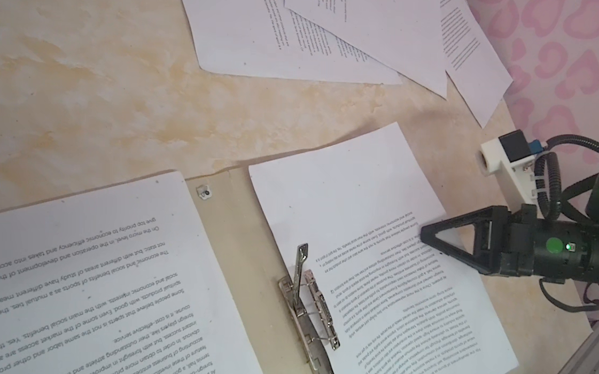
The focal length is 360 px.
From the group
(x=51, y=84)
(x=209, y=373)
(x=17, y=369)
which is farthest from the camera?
(x=51, y=84)

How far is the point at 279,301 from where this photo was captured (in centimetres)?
32.2

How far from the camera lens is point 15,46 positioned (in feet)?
0.96

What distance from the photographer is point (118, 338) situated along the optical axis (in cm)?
25.2

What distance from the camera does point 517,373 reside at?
45.5 cm

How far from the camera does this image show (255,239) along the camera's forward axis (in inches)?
12.92

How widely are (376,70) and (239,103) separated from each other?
0.23m

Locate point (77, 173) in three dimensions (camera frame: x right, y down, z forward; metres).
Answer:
(-0.163, -0.007, 0.281)

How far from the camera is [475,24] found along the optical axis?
28.77 inches

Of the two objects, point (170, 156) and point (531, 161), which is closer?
point (170, 156)

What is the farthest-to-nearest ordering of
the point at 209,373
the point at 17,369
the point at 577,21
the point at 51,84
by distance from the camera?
the point at 577,21
the point at 51,84
the point at 209,373
the point at 17,369

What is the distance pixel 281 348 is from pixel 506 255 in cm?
22.8

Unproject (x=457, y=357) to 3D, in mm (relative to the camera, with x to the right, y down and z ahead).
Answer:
(191, 194, 405)

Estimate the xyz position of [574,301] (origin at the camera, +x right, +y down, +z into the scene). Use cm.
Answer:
(49.6, 19.2, 59.6)

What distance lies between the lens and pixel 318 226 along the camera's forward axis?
366 millimetres

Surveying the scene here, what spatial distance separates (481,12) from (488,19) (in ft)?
0.07

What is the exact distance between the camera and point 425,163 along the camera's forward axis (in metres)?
0.50

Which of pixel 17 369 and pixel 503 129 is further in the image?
pixel 503 129

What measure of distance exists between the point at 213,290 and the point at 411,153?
320 mm

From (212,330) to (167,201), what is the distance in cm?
10.5

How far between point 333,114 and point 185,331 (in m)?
0.28

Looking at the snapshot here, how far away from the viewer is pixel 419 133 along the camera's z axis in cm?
51.7
